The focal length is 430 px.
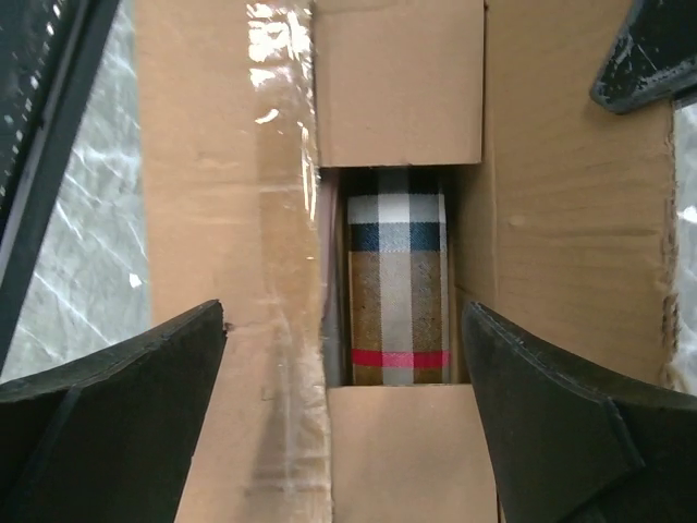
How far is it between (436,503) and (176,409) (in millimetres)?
147

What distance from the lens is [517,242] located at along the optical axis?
0.576 ft

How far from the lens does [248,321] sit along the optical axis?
19.6 cm

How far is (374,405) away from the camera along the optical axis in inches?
7.98

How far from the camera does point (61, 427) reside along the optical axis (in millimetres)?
68

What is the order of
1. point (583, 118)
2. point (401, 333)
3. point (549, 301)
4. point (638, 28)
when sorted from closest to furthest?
1. point (638, 28)
2. point (583, 118)
3. point (549, 301)
4. point (401, 333)

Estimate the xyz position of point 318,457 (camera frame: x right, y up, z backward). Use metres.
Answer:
(-0.018, -0.091, -0.197)

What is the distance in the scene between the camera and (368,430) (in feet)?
0.665

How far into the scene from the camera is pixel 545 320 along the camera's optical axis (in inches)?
6.48

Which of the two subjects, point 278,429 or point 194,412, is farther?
point 278,429

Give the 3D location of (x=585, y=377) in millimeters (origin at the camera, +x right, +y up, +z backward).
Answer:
(44, -23, -82)

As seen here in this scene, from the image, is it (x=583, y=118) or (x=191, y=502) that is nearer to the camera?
(x=583, y=118)

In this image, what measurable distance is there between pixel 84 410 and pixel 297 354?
12.6cm

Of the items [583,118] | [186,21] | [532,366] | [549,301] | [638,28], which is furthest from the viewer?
[186,21]

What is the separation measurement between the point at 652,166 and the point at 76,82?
0.349m

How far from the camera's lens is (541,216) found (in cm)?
16.0

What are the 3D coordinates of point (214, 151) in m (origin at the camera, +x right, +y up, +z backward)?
(-0.065, 0.048, -0.193)

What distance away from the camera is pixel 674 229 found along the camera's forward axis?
0.114m

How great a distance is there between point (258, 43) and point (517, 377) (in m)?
0.173

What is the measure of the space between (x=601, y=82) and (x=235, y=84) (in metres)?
0.145

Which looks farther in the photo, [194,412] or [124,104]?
[124,104]

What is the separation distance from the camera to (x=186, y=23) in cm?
19.0

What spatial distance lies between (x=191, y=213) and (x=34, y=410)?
0.464 feet
